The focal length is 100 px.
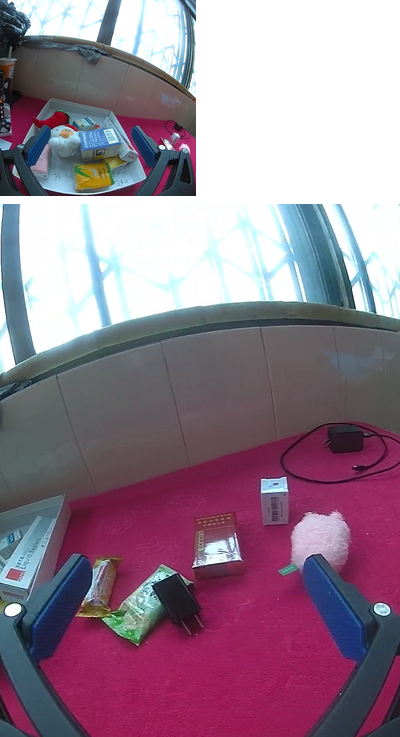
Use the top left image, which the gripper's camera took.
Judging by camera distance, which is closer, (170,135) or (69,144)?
(69,144)

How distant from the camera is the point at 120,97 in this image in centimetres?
45.3

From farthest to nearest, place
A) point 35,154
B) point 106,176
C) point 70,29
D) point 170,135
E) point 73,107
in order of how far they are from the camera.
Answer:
point 70,29 > point 170,135 > point 73,107 > point 106,176 > point 35,154

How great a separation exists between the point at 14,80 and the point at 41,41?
22.2cm

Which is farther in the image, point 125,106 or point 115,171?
point 125,106

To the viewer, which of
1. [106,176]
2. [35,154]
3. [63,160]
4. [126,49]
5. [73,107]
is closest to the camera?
[35,154]

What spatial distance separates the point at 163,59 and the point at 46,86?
91.6 centimetres

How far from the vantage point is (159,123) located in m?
0.510

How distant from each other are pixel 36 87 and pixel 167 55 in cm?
102.2

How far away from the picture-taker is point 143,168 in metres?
0.199

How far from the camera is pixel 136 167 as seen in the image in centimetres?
17.4

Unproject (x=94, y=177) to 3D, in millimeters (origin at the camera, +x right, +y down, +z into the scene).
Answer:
(-4, 141, 132)

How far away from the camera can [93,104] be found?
1.446ft

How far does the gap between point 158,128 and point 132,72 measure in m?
0.341

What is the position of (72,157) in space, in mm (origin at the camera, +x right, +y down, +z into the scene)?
(-55, 136, 187)

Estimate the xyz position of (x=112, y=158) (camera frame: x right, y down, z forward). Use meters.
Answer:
(0.035, 0.139, 0.192)

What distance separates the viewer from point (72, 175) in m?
0.139

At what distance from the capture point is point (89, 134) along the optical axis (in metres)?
0.191

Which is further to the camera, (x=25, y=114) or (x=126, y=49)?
(x=126, y=49)

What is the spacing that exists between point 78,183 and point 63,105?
28.8 cm

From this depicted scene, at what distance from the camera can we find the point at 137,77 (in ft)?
1.426

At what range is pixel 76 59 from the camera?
35.9cm

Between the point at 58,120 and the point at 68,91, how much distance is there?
18.2 cm
